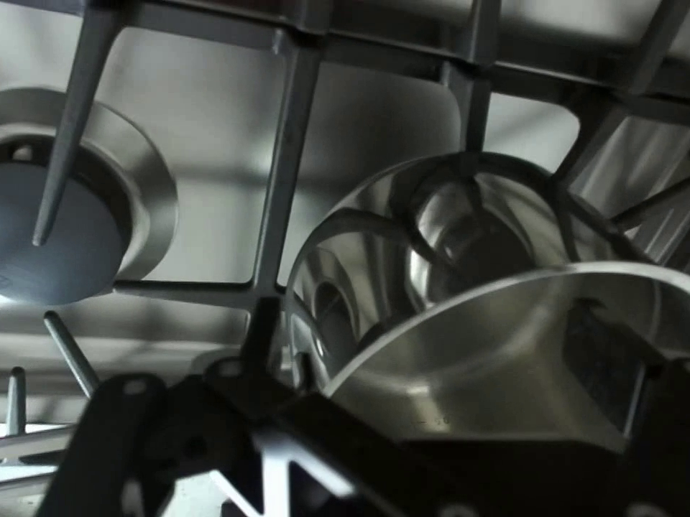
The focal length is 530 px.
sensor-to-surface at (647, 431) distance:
9.1 cm.
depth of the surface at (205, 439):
11.2 cm.
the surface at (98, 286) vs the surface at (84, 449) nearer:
The surface at (84, 449).
